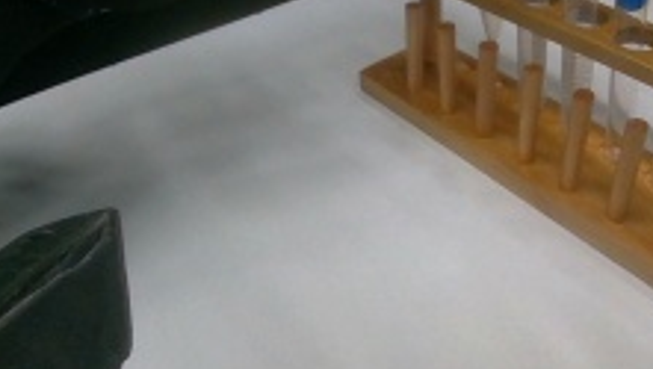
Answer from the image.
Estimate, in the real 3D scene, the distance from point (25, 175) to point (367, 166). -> In the real scene, point (25, 175) and point (367, 166) are separated by 21.3 centimetres, point to point.
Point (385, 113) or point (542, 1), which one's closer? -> Comparing how far point (542, 1) and point (385, 113) are from the camera, the nearer is point (542, 1).
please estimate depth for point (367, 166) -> In camera coordinates, point (367, 166) has a depth of 38.0 centimetres.
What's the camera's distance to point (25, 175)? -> Point (25, 175) sits 41.1 centimetres from the camera.
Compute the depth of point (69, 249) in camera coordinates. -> From the viewpoint of this photo, point (69, 249) is 7.8 centimetres away.
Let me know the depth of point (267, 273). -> The depth of point (267, 273) is 32.7 centimetres.
